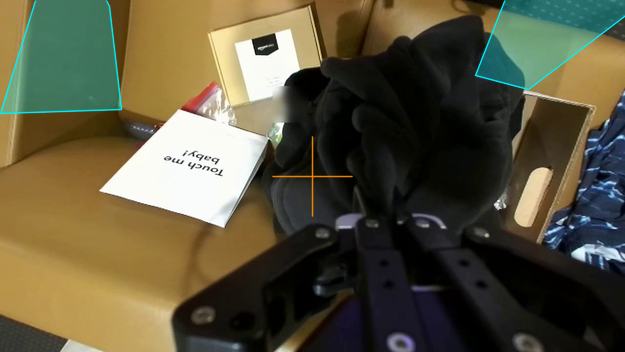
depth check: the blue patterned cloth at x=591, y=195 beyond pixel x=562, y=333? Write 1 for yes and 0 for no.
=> 1
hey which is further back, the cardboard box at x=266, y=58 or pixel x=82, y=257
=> The cardboard box at x=266, y=58
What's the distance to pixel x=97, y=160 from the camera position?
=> 73.1 centimetres
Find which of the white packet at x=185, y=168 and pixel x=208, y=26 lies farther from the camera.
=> Pixel x=208, y=26
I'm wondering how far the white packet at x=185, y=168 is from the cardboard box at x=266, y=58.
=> 29.5 centimetres
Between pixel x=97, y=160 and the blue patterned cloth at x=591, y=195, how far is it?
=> 104.2 centimetres
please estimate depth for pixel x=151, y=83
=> 90.6 centimetres
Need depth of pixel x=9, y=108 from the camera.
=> 68.3 centimetres
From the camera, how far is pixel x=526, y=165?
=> 67.4 centimetres
